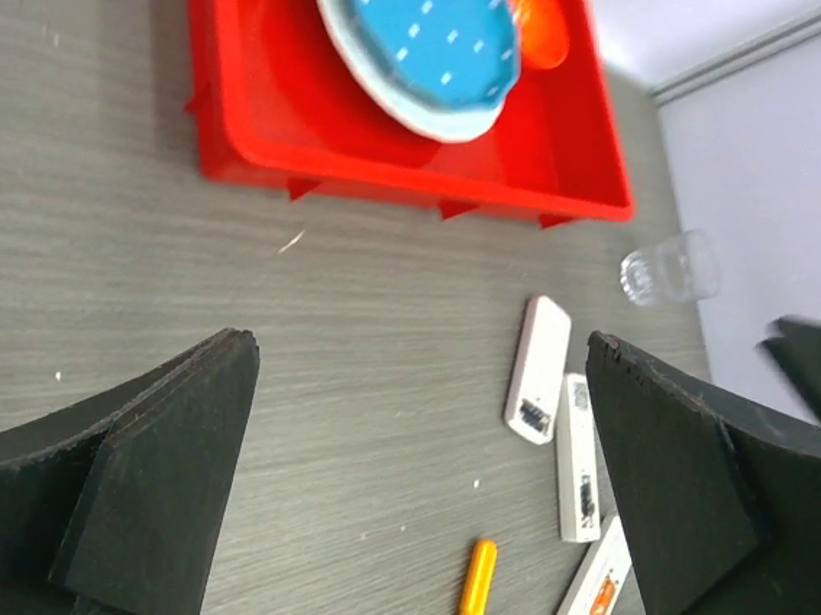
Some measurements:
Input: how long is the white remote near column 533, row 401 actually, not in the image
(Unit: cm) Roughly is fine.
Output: 13 cm
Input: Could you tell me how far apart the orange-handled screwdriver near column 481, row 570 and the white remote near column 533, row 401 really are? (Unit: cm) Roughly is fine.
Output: 15 cm
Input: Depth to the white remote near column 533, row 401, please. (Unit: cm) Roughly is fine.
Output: 50 cm
